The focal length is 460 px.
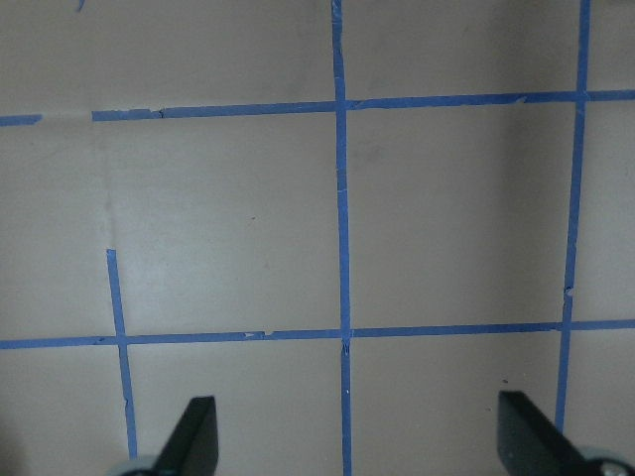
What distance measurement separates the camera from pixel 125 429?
20.79 inches

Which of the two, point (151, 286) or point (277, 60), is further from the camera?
point (151, 286)

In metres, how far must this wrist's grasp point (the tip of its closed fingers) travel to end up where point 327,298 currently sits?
0.336

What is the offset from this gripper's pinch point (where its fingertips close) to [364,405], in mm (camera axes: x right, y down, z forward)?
(39, 130, 358)

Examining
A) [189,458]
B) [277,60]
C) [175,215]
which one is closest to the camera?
[189,458]

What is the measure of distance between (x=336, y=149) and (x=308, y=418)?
0.990 feet

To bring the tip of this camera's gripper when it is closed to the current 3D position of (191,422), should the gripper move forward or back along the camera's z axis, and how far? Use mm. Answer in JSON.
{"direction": "back", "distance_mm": 33}

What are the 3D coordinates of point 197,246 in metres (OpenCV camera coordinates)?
(-0.128, 0.009, 0.487)

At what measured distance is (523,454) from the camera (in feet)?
0.415

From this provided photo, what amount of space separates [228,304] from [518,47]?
15.44 inches

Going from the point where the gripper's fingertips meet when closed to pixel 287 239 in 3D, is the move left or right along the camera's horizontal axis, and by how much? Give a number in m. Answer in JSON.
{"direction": "left", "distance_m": 0.046}

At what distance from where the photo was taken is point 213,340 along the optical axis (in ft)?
1.662

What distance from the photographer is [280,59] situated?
0.451 meters

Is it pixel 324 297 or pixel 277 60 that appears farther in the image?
pixel 324 297

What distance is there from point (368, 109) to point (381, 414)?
0.333 m

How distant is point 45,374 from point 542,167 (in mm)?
581

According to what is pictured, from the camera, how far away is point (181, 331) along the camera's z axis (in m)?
0.505

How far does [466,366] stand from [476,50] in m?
0.330

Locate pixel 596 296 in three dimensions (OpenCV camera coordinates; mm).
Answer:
(296, 62, 492)

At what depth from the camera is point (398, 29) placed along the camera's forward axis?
445mm

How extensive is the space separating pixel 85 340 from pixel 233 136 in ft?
0.914

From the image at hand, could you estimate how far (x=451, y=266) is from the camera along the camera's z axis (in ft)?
1.601

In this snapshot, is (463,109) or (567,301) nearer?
(463,109)

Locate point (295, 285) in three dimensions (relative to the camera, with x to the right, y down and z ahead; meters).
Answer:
(-0.026, 0.050, 0.494)

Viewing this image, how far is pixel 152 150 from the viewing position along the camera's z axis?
46.9cm

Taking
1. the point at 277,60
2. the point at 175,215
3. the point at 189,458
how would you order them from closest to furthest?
the point at 189,458 → the point at 277,60 → the point at 175,215

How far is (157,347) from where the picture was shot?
20.02 inches
